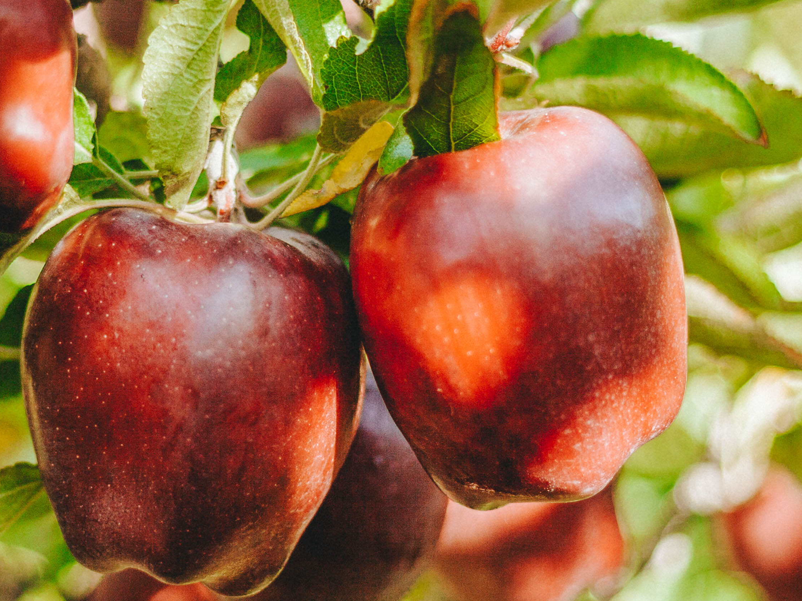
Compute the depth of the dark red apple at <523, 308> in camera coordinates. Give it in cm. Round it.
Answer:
30
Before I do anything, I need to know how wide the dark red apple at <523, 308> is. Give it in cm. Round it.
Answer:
7
